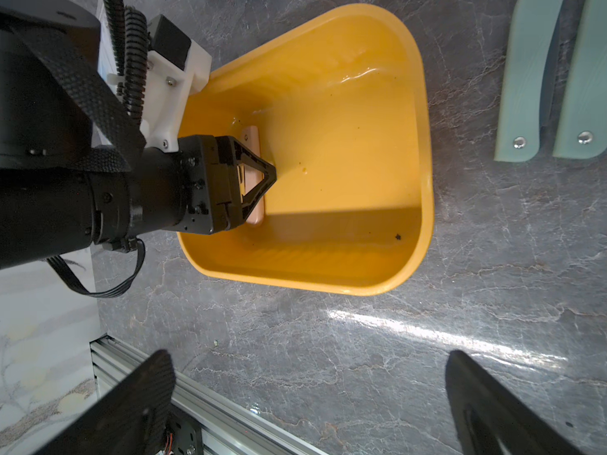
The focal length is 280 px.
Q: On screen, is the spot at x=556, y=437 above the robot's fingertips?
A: No.
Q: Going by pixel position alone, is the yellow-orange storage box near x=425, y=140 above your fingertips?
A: Yes.
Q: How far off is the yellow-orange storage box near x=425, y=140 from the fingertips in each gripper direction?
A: Right by 2.4 inches, up by 2.1 inches and forward by 3.2 inches.
